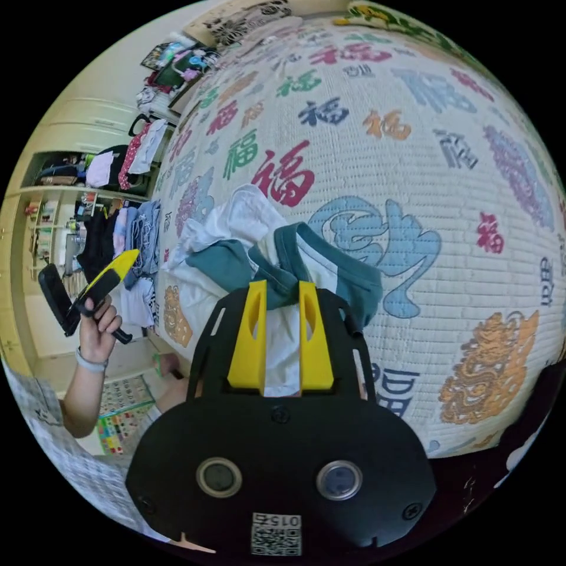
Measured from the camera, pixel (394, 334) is 162 millimetres away.
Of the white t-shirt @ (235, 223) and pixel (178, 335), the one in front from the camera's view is the white t-shirt @ (235, 223).
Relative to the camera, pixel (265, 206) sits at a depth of 228 millimetres.
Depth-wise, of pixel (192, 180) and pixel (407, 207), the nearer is pixel (407, 207).
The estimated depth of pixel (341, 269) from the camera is 171 millimetres.
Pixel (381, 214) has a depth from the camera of 161 millimetres.
